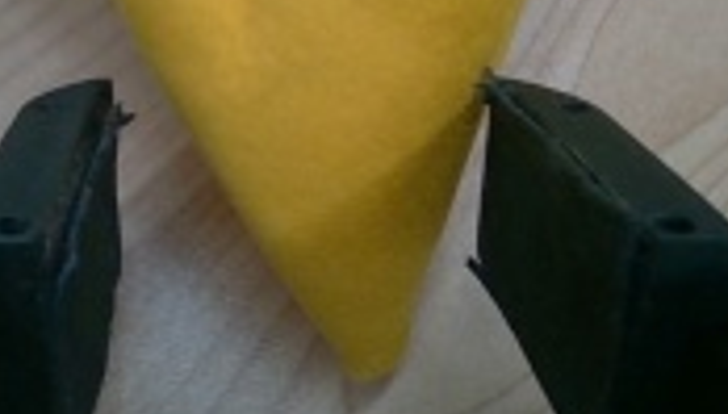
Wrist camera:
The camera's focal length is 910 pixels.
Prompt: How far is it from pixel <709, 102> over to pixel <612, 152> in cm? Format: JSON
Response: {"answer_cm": 7.1}

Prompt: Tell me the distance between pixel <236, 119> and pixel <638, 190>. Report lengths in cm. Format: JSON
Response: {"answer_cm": 3.5}

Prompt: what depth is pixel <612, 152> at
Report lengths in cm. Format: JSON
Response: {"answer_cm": 8.3}

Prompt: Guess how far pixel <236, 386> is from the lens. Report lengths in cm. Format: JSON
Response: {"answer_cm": 11.7}

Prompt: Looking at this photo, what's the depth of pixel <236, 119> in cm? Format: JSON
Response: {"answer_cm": 8.4}

